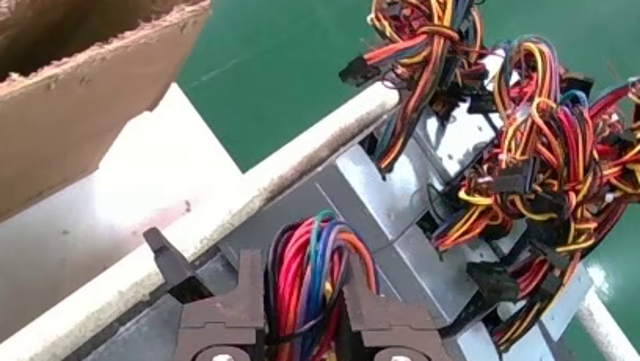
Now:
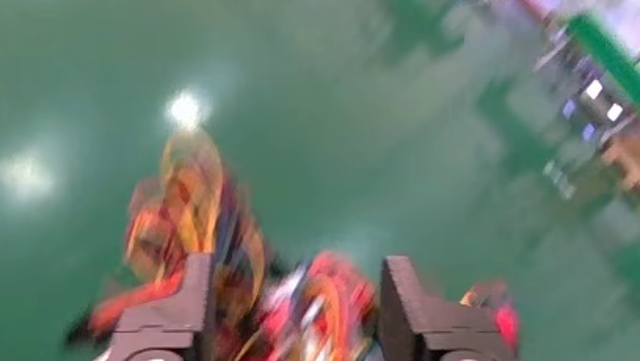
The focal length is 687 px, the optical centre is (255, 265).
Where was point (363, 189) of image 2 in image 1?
[527, 1]
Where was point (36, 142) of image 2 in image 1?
out of view
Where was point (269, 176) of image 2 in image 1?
out of view
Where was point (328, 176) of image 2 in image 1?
out of view
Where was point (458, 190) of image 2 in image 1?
[634, 6]
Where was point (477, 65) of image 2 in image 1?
out of view
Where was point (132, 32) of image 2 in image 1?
out of view
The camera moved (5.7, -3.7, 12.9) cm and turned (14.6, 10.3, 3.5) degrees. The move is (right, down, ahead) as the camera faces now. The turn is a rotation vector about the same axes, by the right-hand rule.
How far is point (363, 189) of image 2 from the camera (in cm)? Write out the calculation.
Same point in image 1: (527, 1)
Lens distortion: small
Without the rotation = (527, 1) rotated by (-14.6, -10.3, -3.5) degrees = (370, 185)
Shift in x = 370 - 363 = 7 px, too small to triangulate
Depth by eye ≈ 259.8 cm
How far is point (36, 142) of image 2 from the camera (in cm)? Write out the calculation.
Same point in image 1: out of view, so can't triangulate
Depth by eye ≈ 177.4 cm
